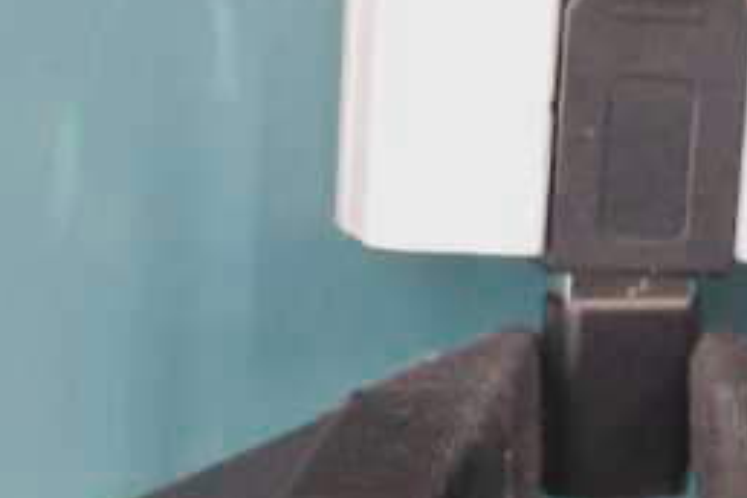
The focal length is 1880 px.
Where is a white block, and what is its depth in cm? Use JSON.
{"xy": [450, 21], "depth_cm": 15.9}
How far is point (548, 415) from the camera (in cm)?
16.7
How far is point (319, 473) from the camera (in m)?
0.111
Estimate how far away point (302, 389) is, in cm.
16.9
